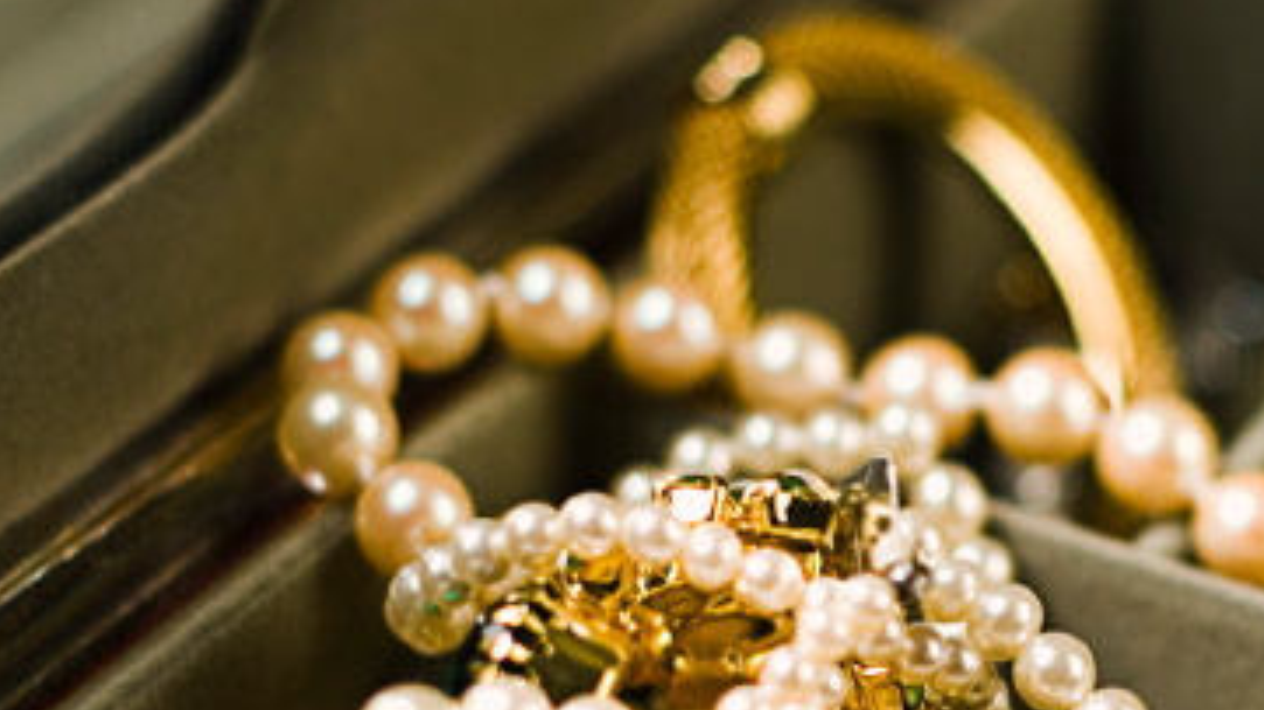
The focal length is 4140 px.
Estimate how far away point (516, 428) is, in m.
0.354
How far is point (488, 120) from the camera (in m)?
0.378
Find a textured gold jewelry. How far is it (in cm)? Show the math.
Position in the image: (915, 99)
Edge pixels: (698, 106), (1146, 267)
Size in pixels = √((1146 − 698)² + (267 − 106)²) = 476 px
Physical size ≈ 4.4 cm
Distance = focal length × physical size / size in pixels = 4140 × 4.4 / 476 = 38.3 cm
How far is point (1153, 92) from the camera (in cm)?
42.7
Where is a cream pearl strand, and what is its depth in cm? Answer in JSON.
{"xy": [772, 382], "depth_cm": 35.5}
